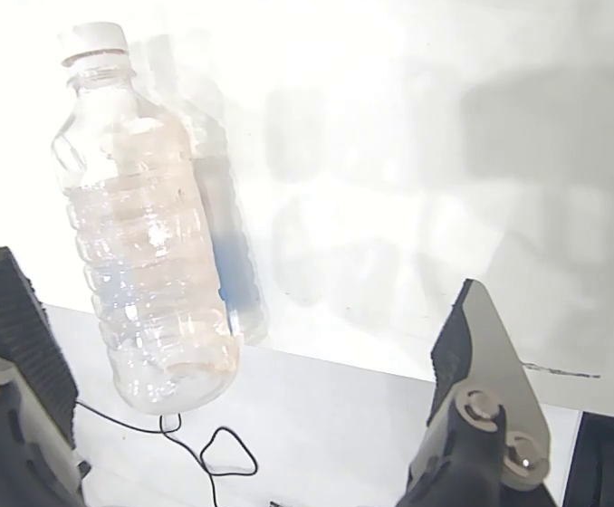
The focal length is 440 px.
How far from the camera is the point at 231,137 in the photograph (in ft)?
0.695

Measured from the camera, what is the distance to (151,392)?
0.655 ft

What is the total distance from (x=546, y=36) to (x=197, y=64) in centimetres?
14.4

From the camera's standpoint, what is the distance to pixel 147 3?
20.4 cm

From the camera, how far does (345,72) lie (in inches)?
7.36

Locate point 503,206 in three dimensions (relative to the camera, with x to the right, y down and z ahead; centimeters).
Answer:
(7.8, -1.9, 18.4)

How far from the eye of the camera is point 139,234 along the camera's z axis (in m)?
0.186

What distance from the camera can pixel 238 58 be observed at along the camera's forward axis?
0.199 metres

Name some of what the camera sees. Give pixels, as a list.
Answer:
- clear plastic bottle [144,253]

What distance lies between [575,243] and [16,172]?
1.034 ft

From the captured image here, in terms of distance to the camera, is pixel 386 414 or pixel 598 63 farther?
pixel 386 414

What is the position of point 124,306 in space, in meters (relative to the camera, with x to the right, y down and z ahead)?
(-0.084, 0.024, 0.190)

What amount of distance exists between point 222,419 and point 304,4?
114.0 cm

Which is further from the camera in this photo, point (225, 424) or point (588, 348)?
point (225, 424)

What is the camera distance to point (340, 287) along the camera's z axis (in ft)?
0.713

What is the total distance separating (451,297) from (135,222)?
0.144 meters

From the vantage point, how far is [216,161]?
219 millimetres

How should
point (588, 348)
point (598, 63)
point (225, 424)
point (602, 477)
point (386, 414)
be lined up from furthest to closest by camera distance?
point (225, 424) → point (386, 414) → point (602, 477) → point (588, 348) → point (598, 63)
